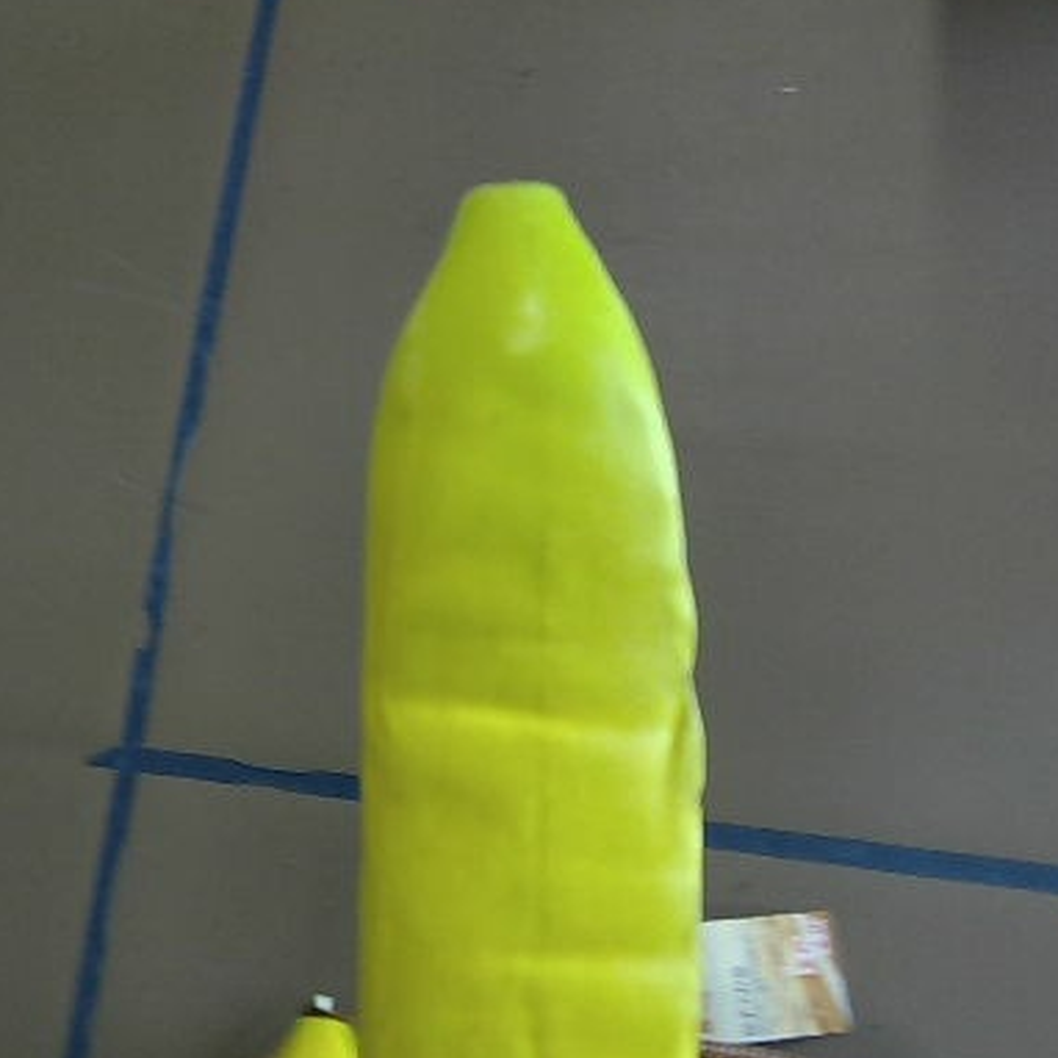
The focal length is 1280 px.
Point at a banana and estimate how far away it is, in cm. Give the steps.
Position in the image: (535, 735)
Edge pixels: (363, 735), (701, 739)
Size in the image = √((701 − 363)² + (739 − 735)²) = 338 px
Physical size ≈ 3.1 cm
Distance from the camera = focal length × physical size ÷ size in the image = 1280 × 3.1 ÷ 338 = 11.7 cm
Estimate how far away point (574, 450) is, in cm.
11.4
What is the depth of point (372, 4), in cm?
58.6
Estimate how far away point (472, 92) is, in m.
0.567
